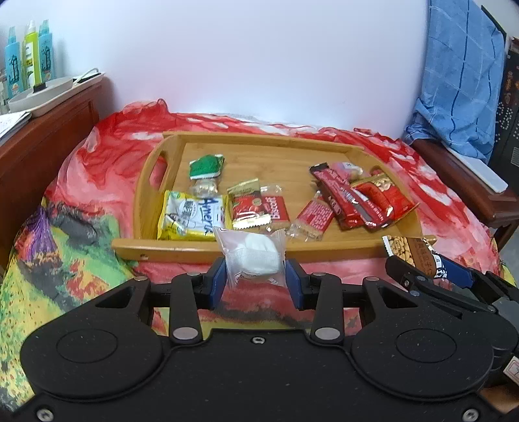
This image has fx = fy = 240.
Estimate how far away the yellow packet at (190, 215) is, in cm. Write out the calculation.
True span ≈ 7.5 cm
Edges: (160, 215), (231, 216)
Span in pixels = √((231 − 160)² + (216 − 215)²) = 71 px
Distance from the camera = focal length × true span / span in pixels = 240 × 7.5 / 71 = 25.4 cm
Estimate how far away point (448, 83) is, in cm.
51.9
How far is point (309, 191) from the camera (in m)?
0.33
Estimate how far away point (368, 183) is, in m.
0.31
